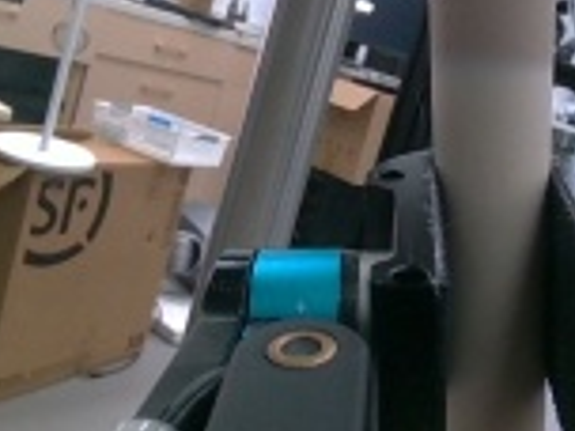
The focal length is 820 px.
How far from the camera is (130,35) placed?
2.846m

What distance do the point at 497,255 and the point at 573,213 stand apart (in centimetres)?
1.1

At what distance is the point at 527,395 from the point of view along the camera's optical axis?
0.096 meters

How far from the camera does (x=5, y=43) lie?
253.7 centimetres

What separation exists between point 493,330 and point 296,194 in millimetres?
110

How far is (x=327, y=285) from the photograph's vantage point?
8.5 cm

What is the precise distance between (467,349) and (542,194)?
0.067ft

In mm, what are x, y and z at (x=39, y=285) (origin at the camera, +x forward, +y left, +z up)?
(1795, 500, -143)

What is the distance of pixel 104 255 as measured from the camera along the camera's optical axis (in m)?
1.913

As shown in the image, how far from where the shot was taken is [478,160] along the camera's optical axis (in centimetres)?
9.2

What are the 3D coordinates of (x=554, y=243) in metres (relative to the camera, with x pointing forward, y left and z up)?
(0.093, -0.031, -0.003)

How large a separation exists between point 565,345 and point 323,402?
1.38 inches

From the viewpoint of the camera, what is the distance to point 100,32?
2782mm

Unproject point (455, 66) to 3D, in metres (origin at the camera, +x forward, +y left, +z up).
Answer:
(0.091, -0.019, 0.017)

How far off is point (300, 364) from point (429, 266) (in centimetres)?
1.8

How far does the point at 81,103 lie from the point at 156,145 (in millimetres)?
757

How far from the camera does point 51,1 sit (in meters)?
2.600

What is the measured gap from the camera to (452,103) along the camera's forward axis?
0.093 meters
